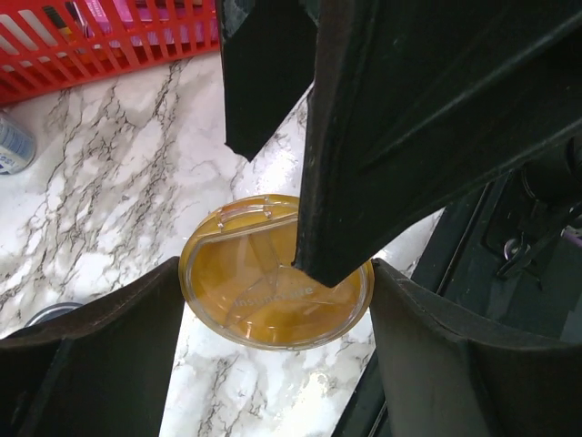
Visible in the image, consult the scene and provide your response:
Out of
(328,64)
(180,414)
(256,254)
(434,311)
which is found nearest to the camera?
(328,64)

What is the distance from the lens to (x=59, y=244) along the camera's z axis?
0.320 metres

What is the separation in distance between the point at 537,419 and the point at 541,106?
0.057 metres

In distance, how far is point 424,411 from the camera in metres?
0.085

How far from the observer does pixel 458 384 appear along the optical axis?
0.221 feet

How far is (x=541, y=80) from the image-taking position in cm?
6.9

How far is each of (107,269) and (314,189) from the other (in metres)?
0.302

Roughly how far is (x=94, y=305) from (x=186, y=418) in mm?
254

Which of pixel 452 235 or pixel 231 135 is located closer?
pixel 231 135

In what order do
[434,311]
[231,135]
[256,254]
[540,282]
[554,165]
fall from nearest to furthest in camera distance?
[434,311], [256,254], [231,135], [554,165], [540,282]

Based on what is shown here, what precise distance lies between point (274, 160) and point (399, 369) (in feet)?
0.920

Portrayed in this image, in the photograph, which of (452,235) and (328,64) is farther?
(452,235)

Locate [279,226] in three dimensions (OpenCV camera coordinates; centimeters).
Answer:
(-0.5, 0.1, 12.0)

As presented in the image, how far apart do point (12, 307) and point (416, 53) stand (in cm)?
37.4

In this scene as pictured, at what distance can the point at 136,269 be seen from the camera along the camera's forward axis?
1.060ft

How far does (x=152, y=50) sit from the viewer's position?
0.339 metres

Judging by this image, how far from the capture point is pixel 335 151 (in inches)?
2.76

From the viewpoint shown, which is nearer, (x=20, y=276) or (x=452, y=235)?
(x=20, y=276)

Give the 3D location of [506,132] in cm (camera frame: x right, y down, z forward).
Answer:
(4.5, -1.9, 7.5)

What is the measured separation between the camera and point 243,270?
131mm

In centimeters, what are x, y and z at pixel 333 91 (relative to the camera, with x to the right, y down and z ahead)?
(0.7, -2.3, 6.2)

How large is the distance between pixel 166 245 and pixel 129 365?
248mm

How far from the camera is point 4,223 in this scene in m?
0.319
